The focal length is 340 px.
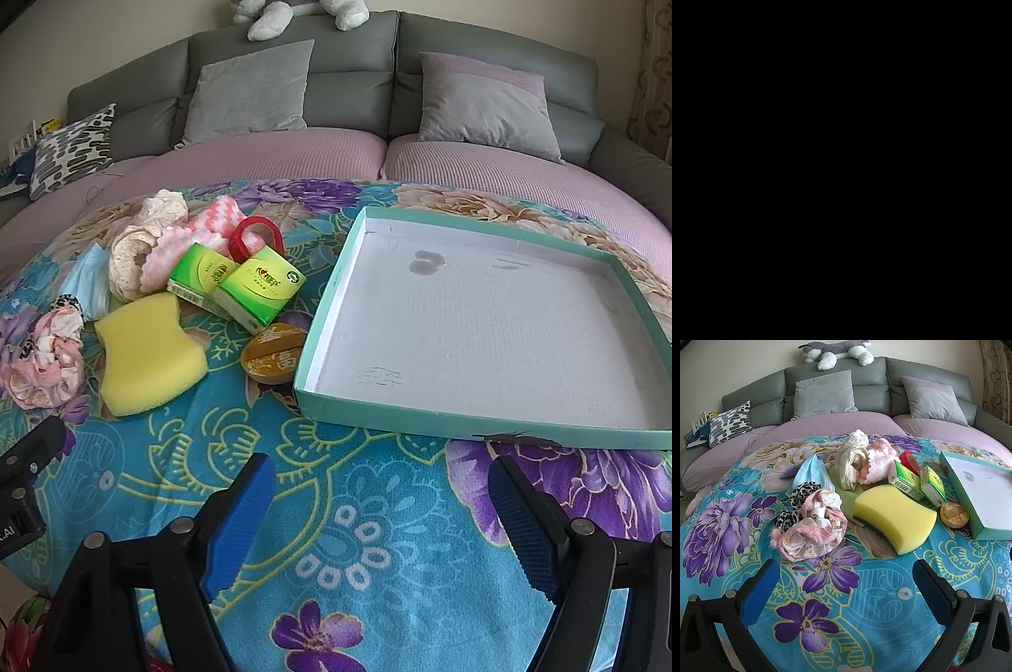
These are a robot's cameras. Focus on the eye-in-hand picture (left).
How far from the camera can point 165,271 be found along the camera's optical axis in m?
0.26

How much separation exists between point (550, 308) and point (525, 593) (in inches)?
9.10

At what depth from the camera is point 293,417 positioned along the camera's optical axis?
199mm

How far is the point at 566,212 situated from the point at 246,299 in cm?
51.8

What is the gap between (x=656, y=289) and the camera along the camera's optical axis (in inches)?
10.44

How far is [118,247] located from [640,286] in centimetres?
54.4

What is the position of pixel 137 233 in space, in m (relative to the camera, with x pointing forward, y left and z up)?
(0.257, 0.181, 0.096)

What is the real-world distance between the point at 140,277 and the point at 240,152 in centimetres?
54.8

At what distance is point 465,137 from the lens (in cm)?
71.9

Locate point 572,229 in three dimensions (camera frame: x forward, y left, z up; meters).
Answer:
(0.378, -0.331, 0.164)

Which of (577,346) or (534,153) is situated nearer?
(577,346)

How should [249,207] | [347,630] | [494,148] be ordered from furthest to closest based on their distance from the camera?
1. [494,148]
2. [249,207]
3. [347,630]

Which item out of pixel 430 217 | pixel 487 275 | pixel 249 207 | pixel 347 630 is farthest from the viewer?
pixel 249 207

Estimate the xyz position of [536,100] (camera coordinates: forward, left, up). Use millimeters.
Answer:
(679, -554, 727)

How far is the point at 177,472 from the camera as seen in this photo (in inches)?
6.69

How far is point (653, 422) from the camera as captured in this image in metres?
0.16

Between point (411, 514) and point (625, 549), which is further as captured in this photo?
point (411, 514)

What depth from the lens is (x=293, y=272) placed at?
10.52 inches

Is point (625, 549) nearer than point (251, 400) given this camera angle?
Yes

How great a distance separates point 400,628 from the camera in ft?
0.35

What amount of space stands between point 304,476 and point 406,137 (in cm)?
98.8

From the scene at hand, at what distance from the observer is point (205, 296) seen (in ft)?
0.81

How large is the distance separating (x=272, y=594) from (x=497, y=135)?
97.6cm
